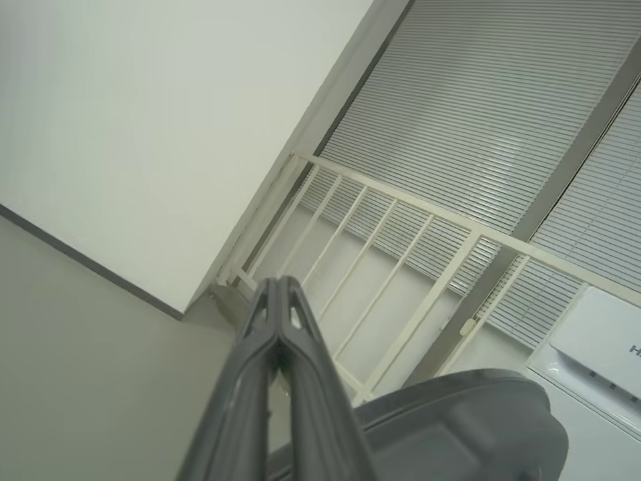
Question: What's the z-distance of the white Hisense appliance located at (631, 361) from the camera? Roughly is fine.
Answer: 0.40 metres

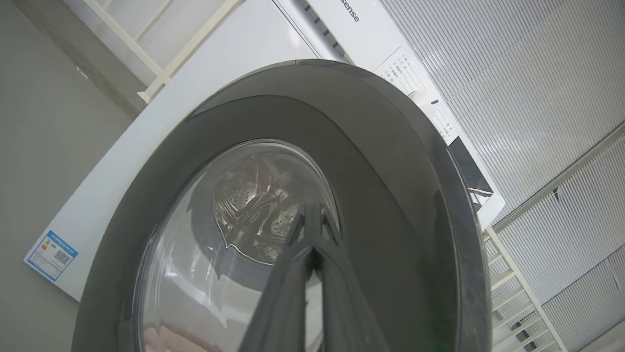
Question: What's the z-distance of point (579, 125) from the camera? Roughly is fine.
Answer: 1.45 metres

